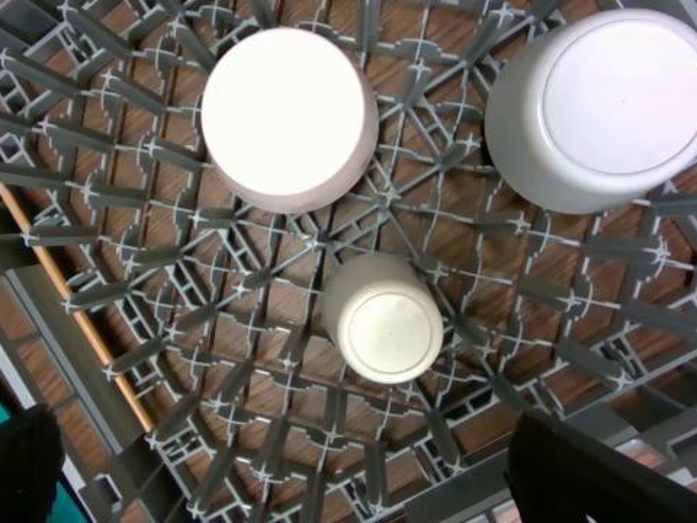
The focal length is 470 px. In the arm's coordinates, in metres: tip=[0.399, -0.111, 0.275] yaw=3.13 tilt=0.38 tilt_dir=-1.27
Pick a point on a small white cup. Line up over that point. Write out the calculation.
Small white cup: at (601, 114)
Going straight down, the gripper lands at: (325, 287)
Gap right in the picture ≈ 0.147 m
Gap up in the picture ≈ 0.102 m
Picture right, in the arm's axes = (cos(yaw), sin(yaw)) = (cos(3.13), sin(3.13)) = (-1.000, 0.012)
Picture up, in the arm's axes = (-sin(yaw), cos(yaw)) = (-0.012, -1.000)
Move = gap right × picture right + gap up × picture up = 0.147 × (-1.000, 0.012) + 0.102 × (-0.012, -1.000) = (-0.148, -0.100) m
Goal = tip + move = (0.399, -0.111) + (-0.148, -0.100) = (0.251, -0.211) m
Distance to move = √((-0.148)² + (-0.100)²) = 0.179 m
Already lined up (within 0.02 m)? 0.179 ≥ 0.02, so no
